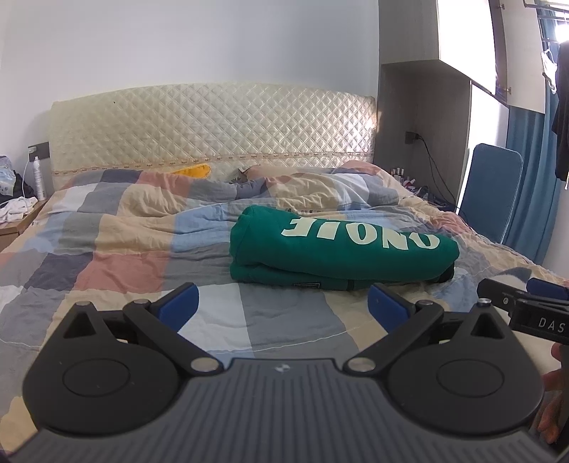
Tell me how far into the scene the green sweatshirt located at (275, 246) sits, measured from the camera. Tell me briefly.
The green sweatshirt located at (275, 246) sits 20.2in from the camera.
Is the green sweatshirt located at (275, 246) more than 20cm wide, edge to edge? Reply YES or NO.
NO
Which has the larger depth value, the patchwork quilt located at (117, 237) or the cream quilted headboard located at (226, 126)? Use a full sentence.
Between the cream quilted headboard located at (226, 126) and the patchwork quilt located at (117, 237), the one that lies farther from the camera is the cream quilted headboard.
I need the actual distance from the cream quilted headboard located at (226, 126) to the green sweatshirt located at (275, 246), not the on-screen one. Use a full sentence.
The 3D distance between the cream quilted headboard located at (226, 126) and the green sweatshirt located at (275, 246) comes to 33.2in.
